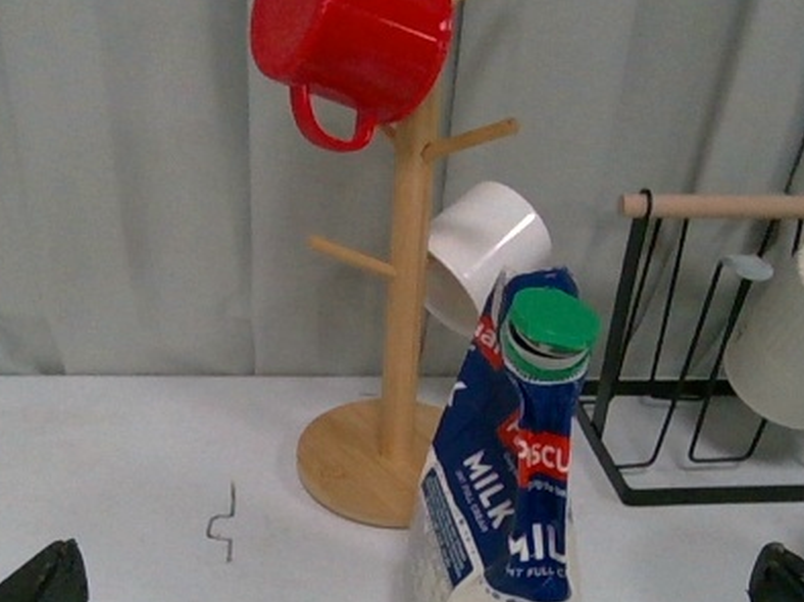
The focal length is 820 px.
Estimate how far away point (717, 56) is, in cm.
49.4
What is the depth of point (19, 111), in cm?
47.9
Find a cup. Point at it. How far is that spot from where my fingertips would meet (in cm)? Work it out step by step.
Where the fingertips would meet: at (399, 549), depth ~ 10.2 cm
Cup: at (349, 19), depth ~ 34.3 cm
Ahead = object depth - fingertip depth = 34.3 - 10.2 = 24.1 cm
Right of the fingertips ~ 0.0 cm
Down from the fingertips ~ -17.3 cm
Total distance = sqrt(ahead**2 + right**2 + down**2) = sqrt(24.1**2 + 0.0**2 + (-17.3)**2) = 29.7 cm
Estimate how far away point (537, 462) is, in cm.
27.3
